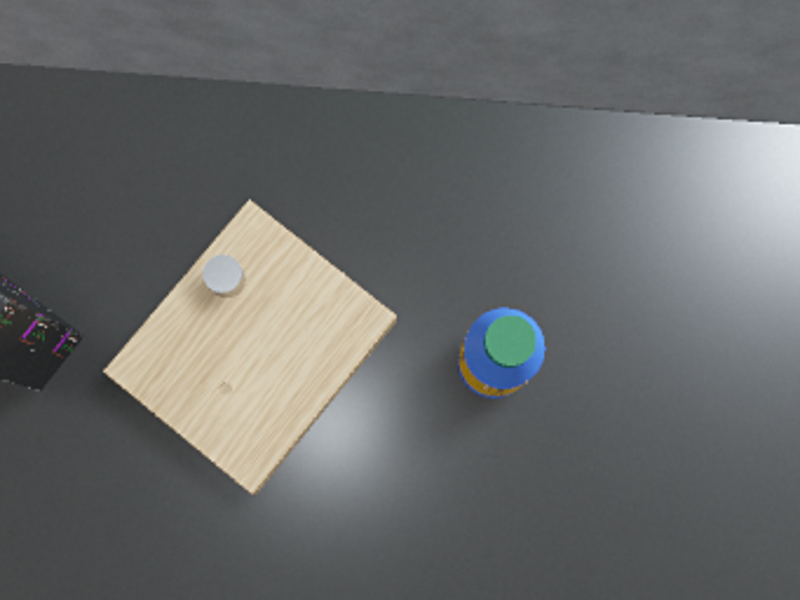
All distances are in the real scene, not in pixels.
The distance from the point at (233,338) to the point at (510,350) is 19.7 centimeters.
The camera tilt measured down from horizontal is 80°.
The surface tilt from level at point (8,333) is 90°.
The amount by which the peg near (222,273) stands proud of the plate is 2.1 centimeters.
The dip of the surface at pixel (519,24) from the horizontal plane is 90°.
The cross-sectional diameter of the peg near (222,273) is 2.5 centimeters.
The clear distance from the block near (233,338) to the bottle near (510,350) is 4.8 centimeters.
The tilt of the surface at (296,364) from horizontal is 0°.
